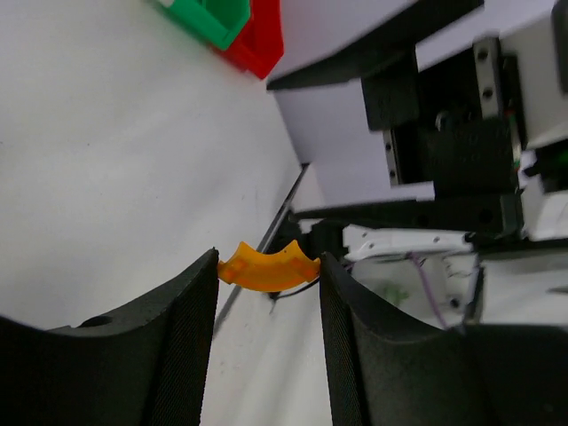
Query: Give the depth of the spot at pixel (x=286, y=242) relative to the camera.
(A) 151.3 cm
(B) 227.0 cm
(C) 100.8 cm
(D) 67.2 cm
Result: (D) 67.2 cm
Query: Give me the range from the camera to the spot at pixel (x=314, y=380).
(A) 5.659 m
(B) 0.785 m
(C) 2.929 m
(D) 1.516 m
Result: (B) 0.785 m
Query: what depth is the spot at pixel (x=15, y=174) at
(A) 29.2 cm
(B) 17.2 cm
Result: (A) 29.2 cm
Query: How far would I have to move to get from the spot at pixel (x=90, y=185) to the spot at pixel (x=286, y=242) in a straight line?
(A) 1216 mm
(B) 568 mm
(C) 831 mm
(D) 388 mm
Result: (D) 388 mm
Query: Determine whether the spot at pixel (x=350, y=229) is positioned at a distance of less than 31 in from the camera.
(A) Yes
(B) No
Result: (A) Yes
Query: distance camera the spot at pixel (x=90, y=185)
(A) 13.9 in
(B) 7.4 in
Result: (A) 13.9 in
